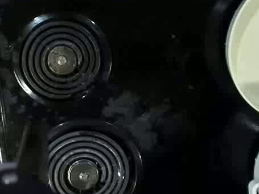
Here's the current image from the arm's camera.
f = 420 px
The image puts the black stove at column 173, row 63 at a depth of 0.817 metres.
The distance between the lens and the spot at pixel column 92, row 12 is 0.764 metres.
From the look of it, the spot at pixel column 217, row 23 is 0.811 metres from the camera.
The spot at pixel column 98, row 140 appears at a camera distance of 0.826 metres.
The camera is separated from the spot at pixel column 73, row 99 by 0.799 metres.
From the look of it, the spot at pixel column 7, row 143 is 0.798 metres from the camera.
